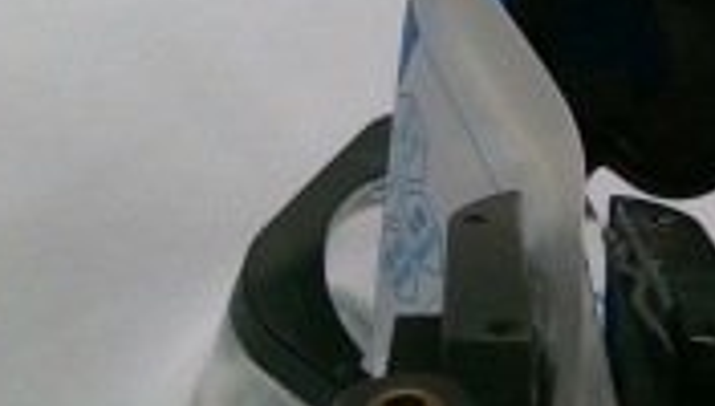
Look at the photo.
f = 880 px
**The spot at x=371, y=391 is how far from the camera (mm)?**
75 millimeters

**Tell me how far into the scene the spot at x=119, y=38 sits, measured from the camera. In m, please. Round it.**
0.30 meters

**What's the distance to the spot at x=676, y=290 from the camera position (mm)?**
82 millimeters

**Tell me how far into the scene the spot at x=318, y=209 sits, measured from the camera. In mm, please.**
185 millimeters

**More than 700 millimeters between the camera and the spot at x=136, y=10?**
nope

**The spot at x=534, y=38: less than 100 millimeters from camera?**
nope

